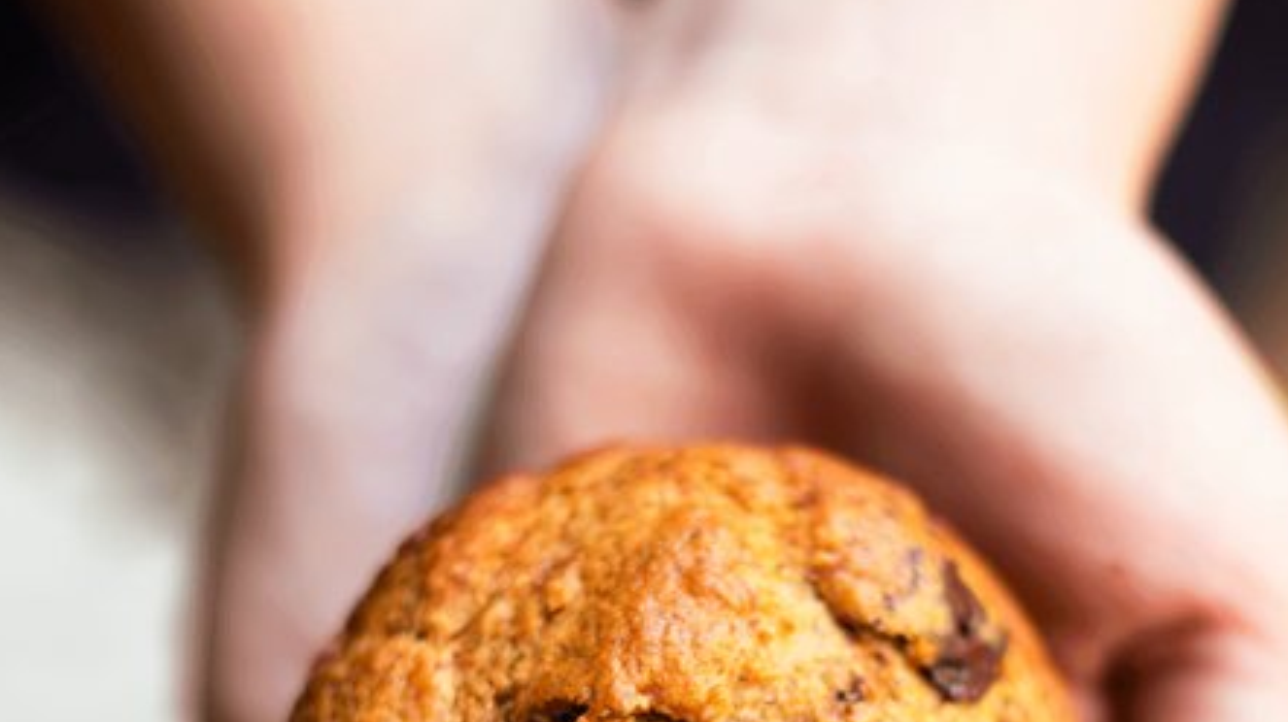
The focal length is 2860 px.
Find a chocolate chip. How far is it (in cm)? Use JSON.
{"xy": [966, 644], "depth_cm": 26.1}
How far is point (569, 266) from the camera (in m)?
0.32
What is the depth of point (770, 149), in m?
0.32
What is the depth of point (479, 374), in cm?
33.5
